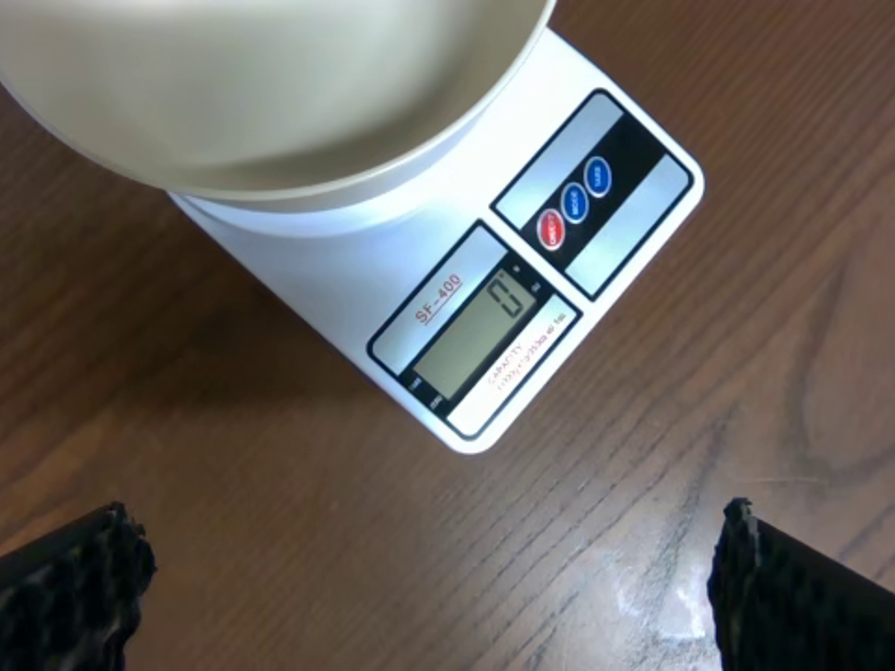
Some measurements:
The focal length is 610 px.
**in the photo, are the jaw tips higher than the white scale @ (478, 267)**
Nope.

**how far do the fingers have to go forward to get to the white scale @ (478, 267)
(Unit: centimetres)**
15.2 centimeters ahead.

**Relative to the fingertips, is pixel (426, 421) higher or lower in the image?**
In the image, pixel (426, 421) appears higher than the fingertips.

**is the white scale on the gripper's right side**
Yep

